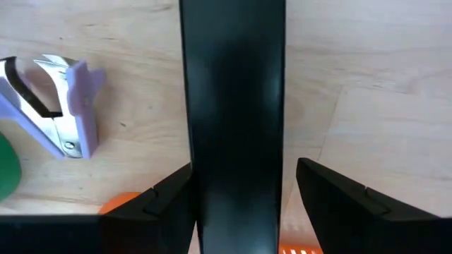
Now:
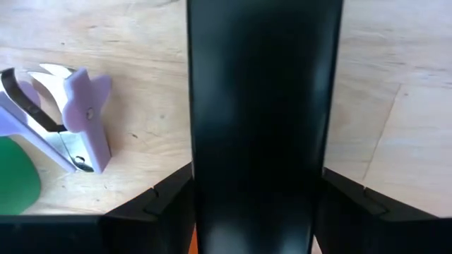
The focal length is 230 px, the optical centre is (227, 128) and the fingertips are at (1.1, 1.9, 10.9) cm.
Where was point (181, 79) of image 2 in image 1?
[168, 74]
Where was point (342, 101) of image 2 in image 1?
[300, 97]
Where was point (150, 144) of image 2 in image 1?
[137, 133]
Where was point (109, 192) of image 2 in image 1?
[93, 180]
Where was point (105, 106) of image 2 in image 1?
[97, 96]
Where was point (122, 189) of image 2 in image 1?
[107, 176]
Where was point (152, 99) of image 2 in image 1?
[142, 91]
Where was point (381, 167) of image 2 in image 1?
[331, 152]
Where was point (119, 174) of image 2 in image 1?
[104, 161]
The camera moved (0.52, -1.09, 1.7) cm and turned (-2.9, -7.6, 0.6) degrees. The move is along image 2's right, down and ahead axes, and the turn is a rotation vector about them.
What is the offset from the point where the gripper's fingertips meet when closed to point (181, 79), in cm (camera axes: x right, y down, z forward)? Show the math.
Match in image 1: (168, 74)
Lens distortion: small
Without the rotation = (168, 74) rotated by (2.9, 7.6, -0.6) degrees = (198, 64)
Parallax in x = 198 - 181 = 17 px
Pixels from centre = 198 - 227 = -29 px
Depth = (focal length · move right - pixels from centre · move ahead) / parallax = (230 · 0.52 - (-29) · 1.7) / 17 = (119.6 - (-49.3)) / 17 = 168.9 / 17 = 9.9 cm
Right of the camera = (x - centre x) · depth / focal length = (181 - 227) · 9.9 / 230 = -2.0 cm
Down from the camera = (y - centre y) · depth / focal length = (79 - 128) · 9.9 / 230 = -2.1 cm
From the fingertips = (right, down, depth) - fingertips = (-2.0, -2.1, 9.9) - (1.1, 1.9, 10.9) = (-3.1, -4.0, -1.0) cm
Between the fingers? no
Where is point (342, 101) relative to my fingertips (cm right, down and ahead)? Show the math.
Match in image 1: (300, 97)
Lens distortion: small
Without the rotation = (300, 97) rotated by (2.9, 7.6, -0.6) degrees = (336, 82)
Parallax in y = 82 - 101 = -19 px
Pixels from centre = 82 - 128 = -46 px
Depth = (focal length · move down - pixels from centre · move ahead) / parallax = (230 · (-1.09) - (-46) · 1.7) / (-19) = (-250.7 - (-78.2)) / (-19) = -172.5 / (-19) = 9.1 cm
Right of the camera = (x - centre x) · depth / focal length = (342 - 227) · 9.1 / 230 = 4.5 cm
Down from the camera = (y - centre y) · depth / focal length = (101 - 128) · 9.1 / 230 = -1.1 cm
From the fingertips = (right, down, depth) - fingertips = (4.5, -1.1, 9.1) - (1.1, 1.9, 10.9) = (3.4, -3.0, -1.8) cm
Between the fingers? no
